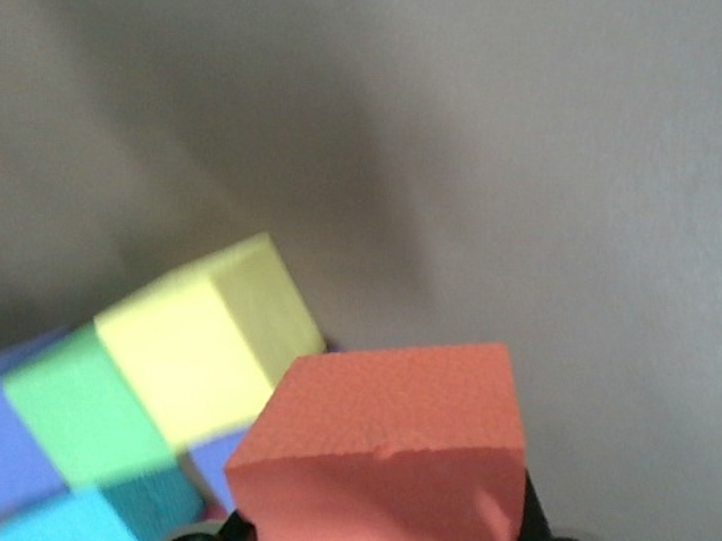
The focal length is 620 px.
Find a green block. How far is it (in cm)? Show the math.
Pixel: (73, 400)
Edges: (44, 352), (124, 480)
Size in pixels = √((124 - 44)² + (480 - 352)²) = 151 px
Actual size ≈ 6.6 cm
Distance from the camera = focal length × actual size / size in pixels = 620 × 6.6 / 151 = 27.1 cm
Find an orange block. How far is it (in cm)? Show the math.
Pixel: (376, 471)
Edges: (235, 499), (522, 499)
Size in pixels = 522 - 235 = 287 px
Actual size ≈ 5.7 cm
Distance from the camera = focal length × actual size / size in pixels = 620 × 5.7 / 287 = 12.3 cm
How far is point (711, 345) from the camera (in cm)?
27.8
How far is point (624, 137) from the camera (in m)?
0.25
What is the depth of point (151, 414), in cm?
25.8
